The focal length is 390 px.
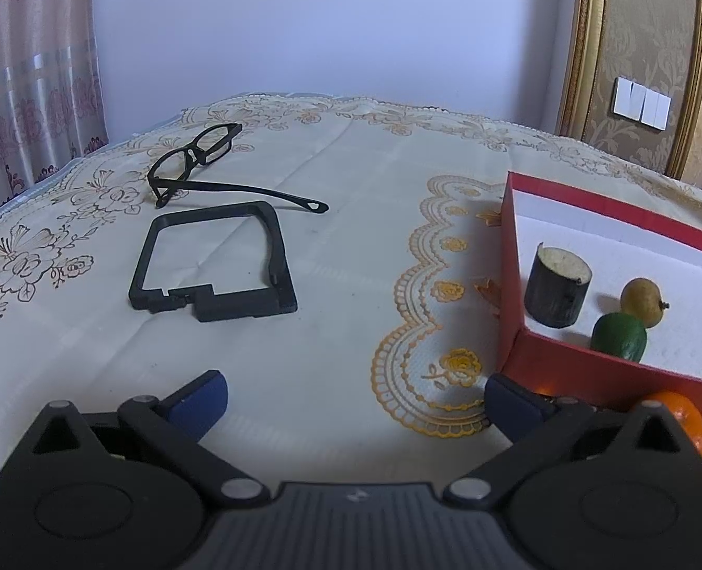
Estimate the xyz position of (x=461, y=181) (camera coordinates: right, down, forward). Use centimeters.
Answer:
(10.1, -9.5, 34.0)

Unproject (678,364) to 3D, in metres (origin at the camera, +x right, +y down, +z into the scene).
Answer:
(0.187, 0.046, 0.162)

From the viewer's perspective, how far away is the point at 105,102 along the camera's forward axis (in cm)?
87.3

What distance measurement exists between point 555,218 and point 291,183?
218 millimetres

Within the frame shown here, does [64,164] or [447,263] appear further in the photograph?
[64,164]

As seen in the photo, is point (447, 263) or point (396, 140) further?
point (396, 140)

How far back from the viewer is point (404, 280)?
8.51 inches

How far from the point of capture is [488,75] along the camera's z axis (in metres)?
0.761

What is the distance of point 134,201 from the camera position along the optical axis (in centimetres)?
28.8

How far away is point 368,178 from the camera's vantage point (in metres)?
0.330

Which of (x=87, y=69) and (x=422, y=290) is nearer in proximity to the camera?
(x=422, y=290)

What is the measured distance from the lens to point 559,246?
25.1 centimetres

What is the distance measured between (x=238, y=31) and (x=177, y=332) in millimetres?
876

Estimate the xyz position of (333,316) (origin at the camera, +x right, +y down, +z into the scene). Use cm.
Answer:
(-0.9, 1.5, 19.2)

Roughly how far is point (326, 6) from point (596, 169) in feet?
2.211

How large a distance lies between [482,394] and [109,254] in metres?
0.238

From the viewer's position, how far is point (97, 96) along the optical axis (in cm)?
84.1

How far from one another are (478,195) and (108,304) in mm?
289

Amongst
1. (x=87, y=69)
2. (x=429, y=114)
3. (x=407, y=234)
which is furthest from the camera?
(x=87, y=69)

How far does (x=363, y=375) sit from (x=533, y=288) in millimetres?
99

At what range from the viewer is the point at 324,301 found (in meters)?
0.200

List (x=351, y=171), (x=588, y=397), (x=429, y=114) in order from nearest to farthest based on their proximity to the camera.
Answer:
(x=588, y=397), (x=351, y=171), (x=429, y=114)

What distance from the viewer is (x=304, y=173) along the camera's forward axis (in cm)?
33.3
